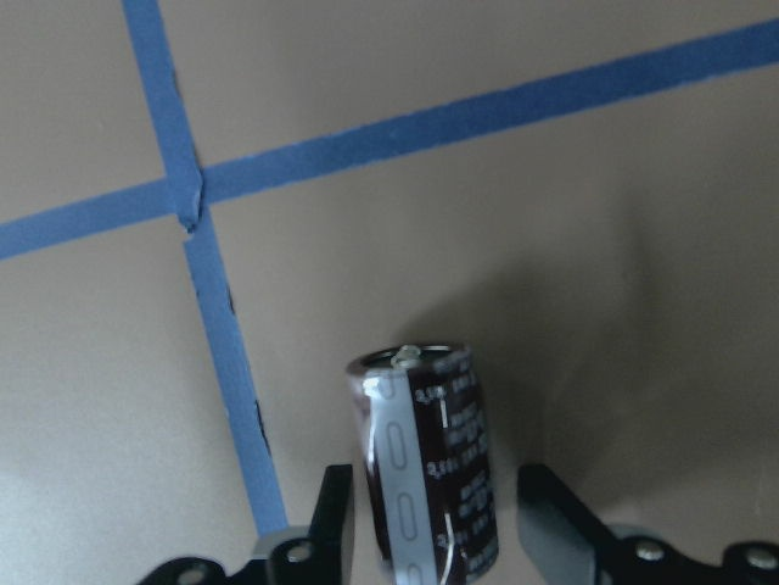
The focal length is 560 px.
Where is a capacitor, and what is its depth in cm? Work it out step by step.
Position in the image: (418, 393)
Endpoints: (368, 476), (488, 454)
Size in pixels = √((488 − 368)² + (476 − 454)²) = 122 px
Actual size ≈ 2.8 cm
Distance = focal length × actual size / size in pixels = 560 × 2.8 / 122 = 12.9 cm
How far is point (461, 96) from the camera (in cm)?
14.0
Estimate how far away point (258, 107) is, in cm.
14.8
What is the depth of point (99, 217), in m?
0.158
